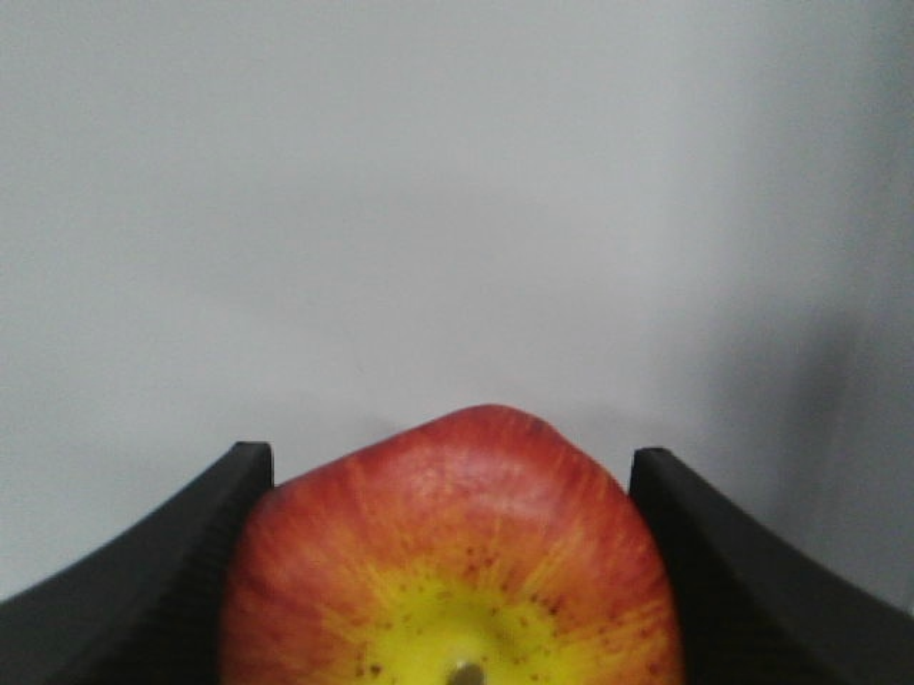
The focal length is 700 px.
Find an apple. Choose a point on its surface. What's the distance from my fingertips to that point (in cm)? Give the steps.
Where the fingertips would meet: at (458, 493), depth ~ 12.0 cm
Apple: at (461, 552), depth ~ 9.1 cm
Forward = object depth - fingertip depth = 9.1 - 12.0 = -2.9 cm
Right of the fingertips ~ 0.0 cm
Down from the fingertips ~ 0.0 cm
Distance = sqrt(forward**2 + right**2 + down**2) = sqrt((-2.9)**2 + 0.0**2 + 0.0**2) = 2.9 cm
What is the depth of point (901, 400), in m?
0.15
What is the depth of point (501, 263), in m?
0.16
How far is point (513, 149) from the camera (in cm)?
15.1
